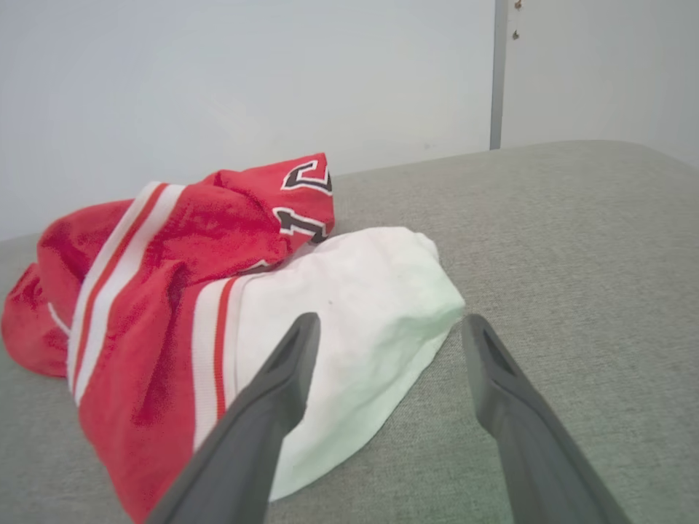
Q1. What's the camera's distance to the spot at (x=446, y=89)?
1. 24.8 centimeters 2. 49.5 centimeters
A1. 2

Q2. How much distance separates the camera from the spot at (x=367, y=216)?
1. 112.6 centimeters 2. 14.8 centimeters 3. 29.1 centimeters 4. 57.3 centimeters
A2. 3

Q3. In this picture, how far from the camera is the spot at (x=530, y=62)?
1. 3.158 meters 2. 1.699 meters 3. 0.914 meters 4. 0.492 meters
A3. 4

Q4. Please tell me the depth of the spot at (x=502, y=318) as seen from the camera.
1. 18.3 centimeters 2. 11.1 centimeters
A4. 1

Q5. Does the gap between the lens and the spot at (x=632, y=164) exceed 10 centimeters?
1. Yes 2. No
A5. 1

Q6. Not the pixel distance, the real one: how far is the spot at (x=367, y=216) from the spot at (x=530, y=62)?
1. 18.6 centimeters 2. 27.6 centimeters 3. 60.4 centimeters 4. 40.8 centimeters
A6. 4

